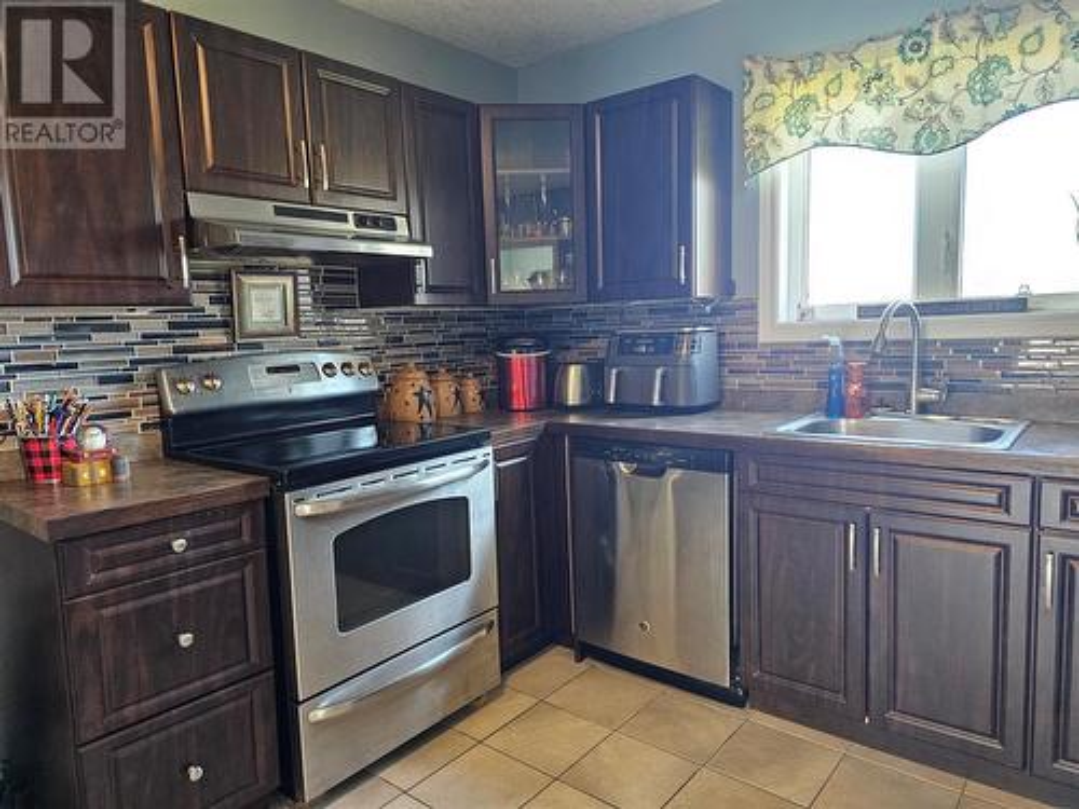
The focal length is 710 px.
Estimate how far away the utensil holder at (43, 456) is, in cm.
171.7
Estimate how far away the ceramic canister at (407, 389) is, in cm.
257.8
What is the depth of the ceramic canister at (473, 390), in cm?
285.8
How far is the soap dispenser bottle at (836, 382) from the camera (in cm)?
231.3
